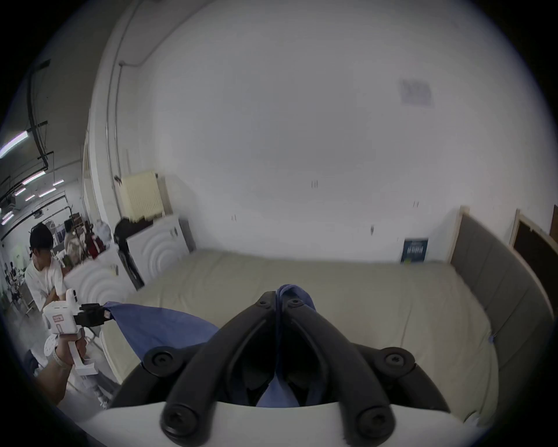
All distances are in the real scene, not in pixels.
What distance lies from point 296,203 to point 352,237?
1.364 ft

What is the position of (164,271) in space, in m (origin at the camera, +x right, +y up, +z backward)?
(-0.998, -0.413, -1.173)

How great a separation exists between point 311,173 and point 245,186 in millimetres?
485

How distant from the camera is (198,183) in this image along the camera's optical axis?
1.331 meters

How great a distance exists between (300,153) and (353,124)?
352 millimetres

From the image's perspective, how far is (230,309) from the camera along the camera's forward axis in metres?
0.718

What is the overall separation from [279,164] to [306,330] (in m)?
1.010

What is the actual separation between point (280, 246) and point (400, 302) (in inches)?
33.69

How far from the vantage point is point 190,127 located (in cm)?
115.7

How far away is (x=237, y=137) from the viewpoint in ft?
3.376

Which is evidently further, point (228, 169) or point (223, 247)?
point (223, 247)

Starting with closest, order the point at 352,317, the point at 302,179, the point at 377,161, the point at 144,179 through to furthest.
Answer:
the point at 352,317 < the point at 377,161 < the point at 302,179 < the point at 144,179

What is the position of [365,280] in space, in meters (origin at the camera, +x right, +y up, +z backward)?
(0.463, -0.303, -0.771)

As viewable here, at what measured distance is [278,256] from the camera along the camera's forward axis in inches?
48.84

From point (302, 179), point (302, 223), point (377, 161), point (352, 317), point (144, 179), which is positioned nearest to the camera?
point (352, 317)

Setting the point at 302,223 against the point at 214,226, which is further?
the point at 214,226

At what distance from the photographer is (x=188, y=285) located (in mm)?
916

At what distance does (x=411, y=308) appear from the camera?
501 mm

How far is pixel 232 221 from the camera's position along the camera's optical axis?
1313 mm

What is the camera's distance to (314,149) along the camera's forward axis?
0.868 meters

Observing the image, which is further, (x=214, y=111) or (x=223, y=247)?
(x=223, y=247)

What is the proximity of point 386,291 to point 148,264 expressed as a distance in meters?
1.636

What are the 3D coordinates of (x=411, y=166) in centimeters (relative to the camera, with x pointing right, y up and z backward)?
(72.4, 31.1, -67.3)
